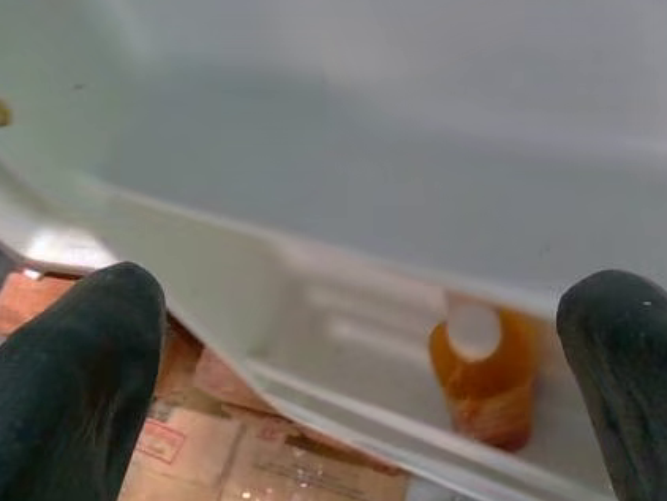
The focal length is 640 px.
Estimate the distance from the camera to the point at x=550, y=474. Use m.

It's about 0.391 meters away.

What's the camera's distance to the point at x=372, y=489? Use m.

Its depth is about 0.757 meters.

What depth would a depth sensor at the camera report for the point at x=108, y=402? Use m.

0.076 meters from the camera.

